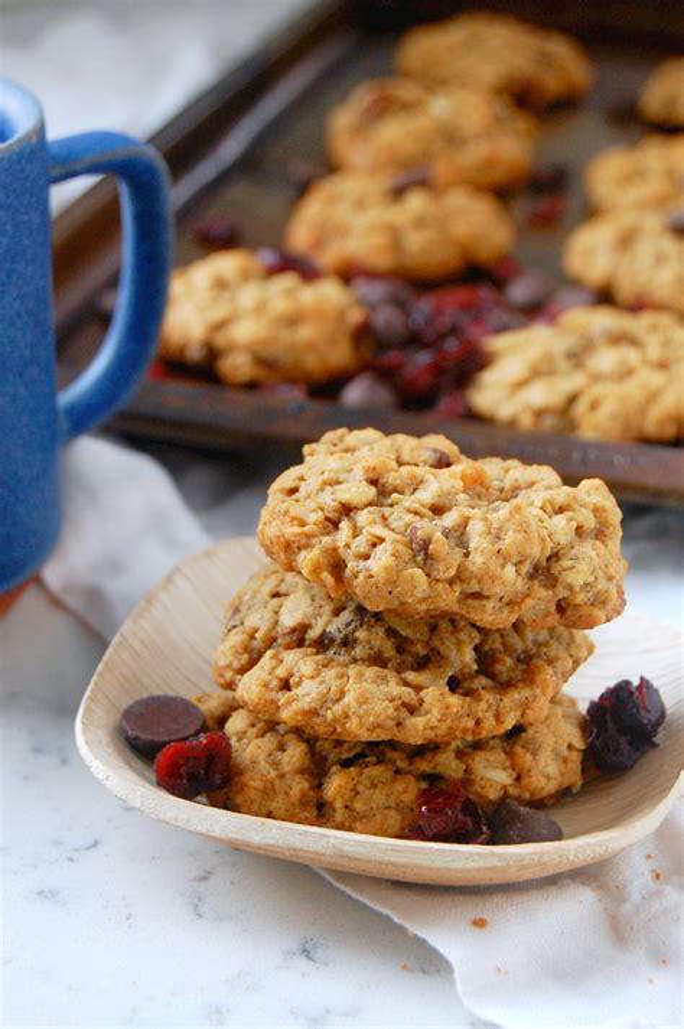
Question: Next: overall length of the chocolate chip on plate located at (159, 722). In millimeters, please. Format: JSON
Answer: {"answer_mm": 15}

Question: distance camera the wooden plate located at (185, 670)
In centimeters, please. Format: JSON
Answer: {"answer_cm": 42.5}

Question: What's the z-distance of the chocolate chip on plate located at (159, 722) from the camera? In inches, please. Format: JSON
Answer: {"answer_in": 15.7}

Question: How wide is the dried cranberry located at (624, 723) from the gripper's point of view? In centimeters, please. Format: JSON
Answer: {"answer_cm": 1.4}

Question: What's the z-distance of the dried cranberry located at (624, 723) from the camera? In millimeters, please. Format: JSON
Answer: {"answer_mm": 399}

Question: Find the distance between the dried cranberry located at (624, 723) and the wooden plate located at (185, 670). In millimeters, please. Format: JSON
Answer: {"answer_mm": 88}

